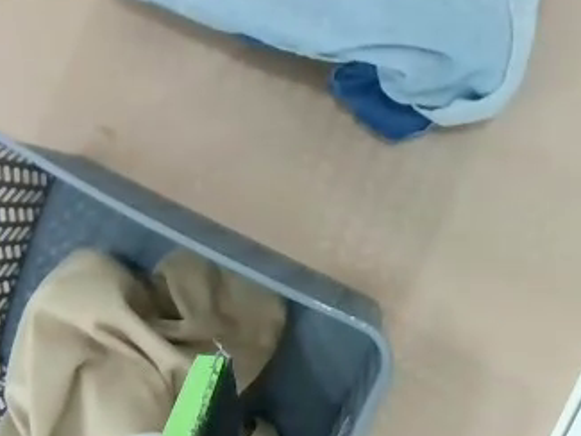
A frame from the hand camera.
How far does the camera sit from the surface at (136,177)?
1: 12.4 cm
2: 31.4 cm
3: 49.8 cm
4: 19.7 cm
3
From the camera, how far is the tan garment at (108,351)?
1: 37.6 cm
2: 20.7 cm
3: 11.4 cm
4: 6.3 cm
1
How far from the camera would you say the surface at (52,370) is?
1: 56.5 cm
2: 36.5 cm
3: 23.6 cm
2
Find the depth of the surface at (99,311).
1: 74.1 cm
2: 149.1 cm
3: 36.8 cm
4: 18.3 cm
3
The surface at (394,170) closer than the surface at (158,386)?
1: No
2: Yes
1
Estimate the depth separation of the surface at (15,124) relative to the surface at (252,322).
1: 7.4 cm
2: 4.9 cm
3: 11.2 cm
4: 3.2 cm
1
